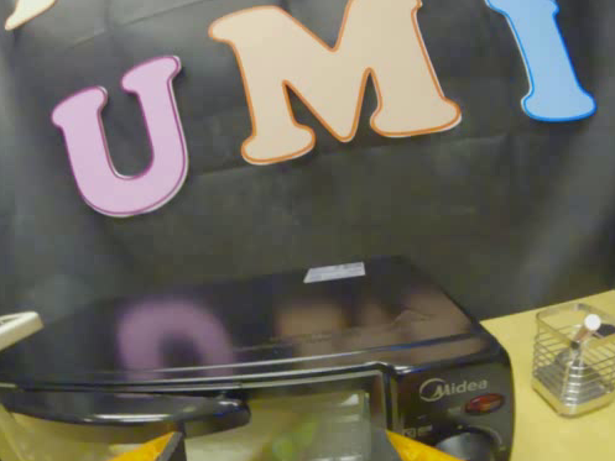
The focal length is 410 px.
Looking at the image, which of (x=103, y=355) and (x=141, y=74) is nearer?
(x=103, y=355)

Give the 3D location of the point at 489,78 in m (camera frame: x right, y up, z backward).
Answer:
(0.297, 0.294, -0.574)

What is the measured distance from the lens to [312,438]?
0.159 meters

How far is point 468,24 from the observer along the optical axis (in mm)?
564

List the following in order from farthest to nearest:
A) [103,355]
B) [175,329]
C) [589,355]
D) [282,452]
[589,355], [175,329], [103,355], [282,452]

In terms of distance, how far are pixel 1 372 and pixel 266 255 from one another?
19.16 inches

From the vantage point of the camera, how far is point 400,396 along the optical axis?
0.142 meters

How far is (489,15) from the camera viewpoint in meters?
0.557

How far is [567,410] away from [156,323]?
1.285 feet

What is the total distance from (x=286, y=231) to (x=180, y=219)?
7.26 inches

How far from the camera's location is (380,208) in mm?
619

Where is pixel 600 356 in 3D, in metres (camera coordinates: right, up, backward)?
(0.324, -0.141, -0.334)

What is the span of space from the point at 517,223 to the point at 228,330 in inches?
21.62

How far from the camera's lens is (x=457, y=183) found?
1.977 feet

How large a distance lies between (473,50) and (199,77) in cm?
45.6

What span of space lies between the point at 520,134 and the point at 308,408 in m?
0.614

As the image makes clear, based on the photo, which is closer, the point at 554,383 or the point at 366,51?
the point at 554,383

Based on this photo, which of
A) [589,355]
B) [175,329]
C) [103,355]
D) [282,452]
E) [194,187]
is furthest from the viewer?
[194,187]

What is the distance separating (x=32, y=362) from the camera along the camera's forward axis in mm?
201

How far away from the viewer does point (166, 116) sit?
64.2cm

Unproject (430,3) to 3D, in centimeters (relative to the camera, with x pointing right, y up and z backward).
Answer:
(21.3, 45.6, -56.7)

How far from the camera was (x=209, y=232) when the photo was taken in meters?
0.659

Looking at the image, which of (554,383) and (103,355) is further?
(554,383)
